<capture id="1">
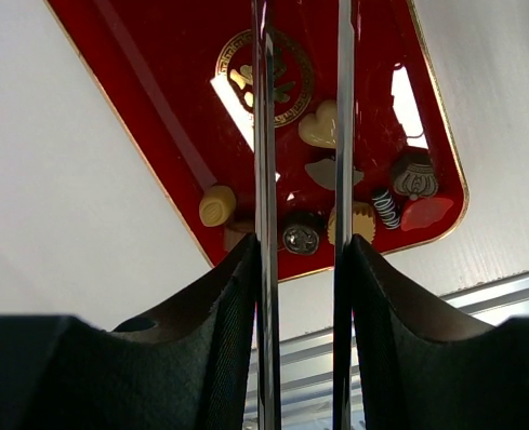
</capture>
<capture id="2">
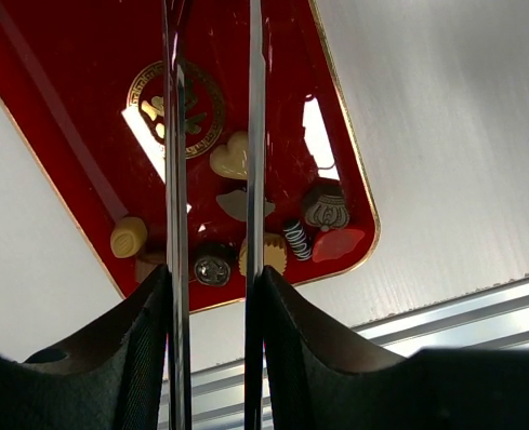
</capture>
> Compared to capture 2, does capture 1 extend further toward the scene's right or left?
Left
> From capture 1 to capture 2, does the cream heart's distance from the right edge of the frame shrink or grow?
Grow
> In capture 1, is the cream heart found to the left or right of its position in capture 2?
Right
